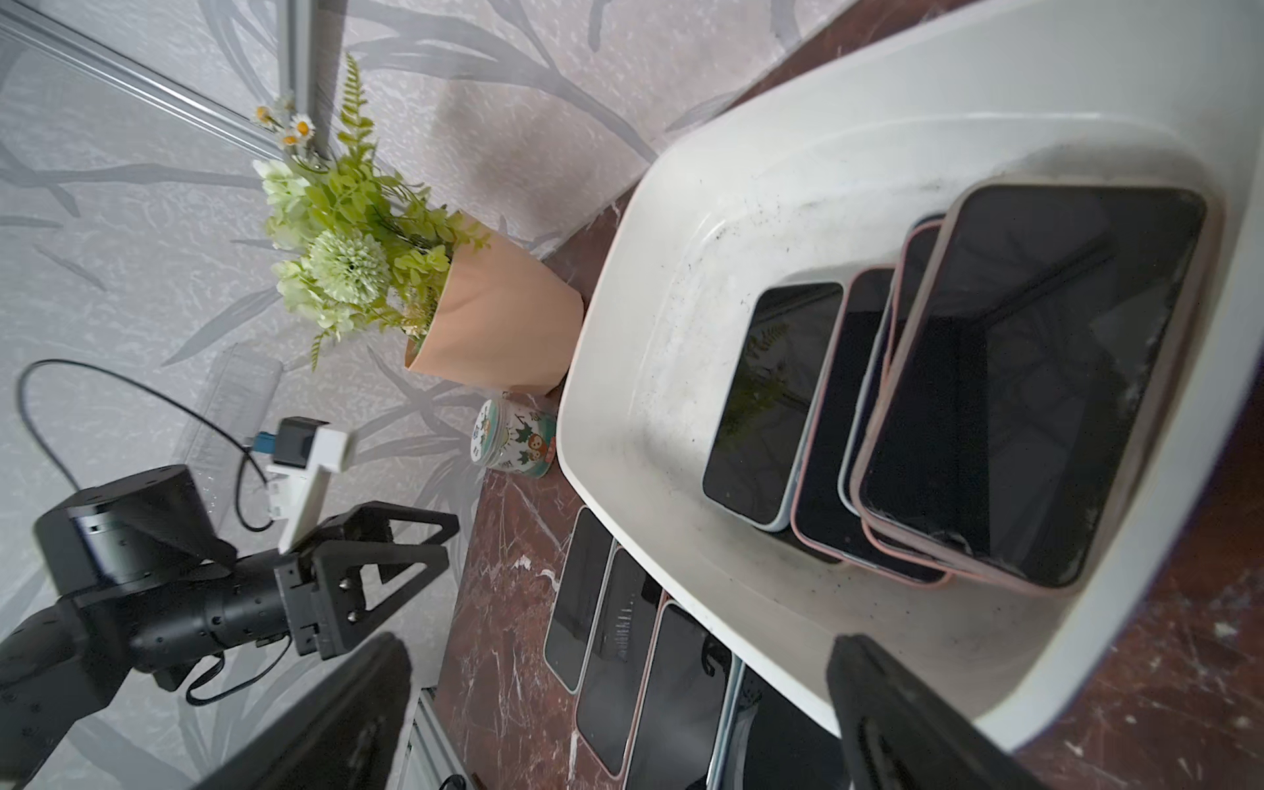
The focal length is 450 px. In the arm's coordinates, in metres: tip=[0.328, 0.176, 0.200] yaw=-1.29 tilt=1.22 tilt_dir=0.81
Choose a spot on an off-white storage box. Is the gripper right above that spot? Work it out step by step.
Off-white storage box: pixel (685, 341)
Where the gripper would land: (970, 655)
Error right in the image ≈ -0.152 m
Error up in the image ≈ 0.235 m
Image right, in the arm's axes = (cos(yaw), sin(yaw)) = (cos(-1.29), sin(-1.29)) = (0.277, -0.961)
Image up, in the arm's axes = (-sin(yaw), cos(yaw)) = (0.961, 0.277)
Move = error right × image right + error up × image up = -0.152 × (0.277, -0.961) + 0.235 × (0.961, 0.277) = (0.184, 0.211) m
Target = tip + move = (0.328, 0.176) + (0.184, 0.211) = (0.512, 0.387) m
Length of the move = √(0.184² + 0.211²) = 0.280 m
Lined up (within 0.02 m)? 0.280 ≥ 0.02, so no
